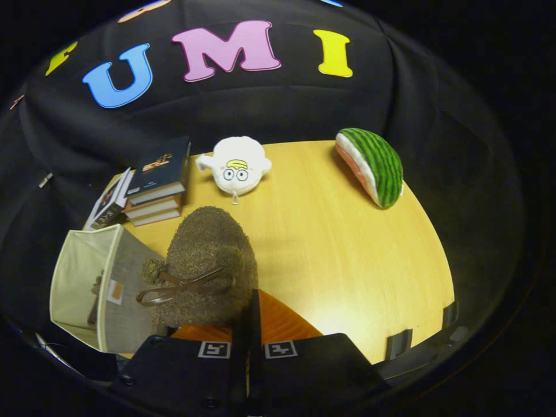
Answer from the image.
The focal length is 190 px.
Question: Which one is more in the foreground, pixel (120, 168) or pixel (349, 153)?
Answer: Pixel (349, 153)

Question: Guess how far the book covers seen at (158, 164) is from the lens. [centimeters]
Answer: 44.5 centimetres

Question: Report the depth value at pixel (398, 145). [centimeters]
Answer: 81.4 centimetres

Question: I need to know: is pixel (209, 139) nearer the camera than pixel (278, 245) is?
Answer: No

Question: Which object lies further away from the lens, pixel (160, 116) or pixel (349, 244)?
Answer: Pixel (160, 116)

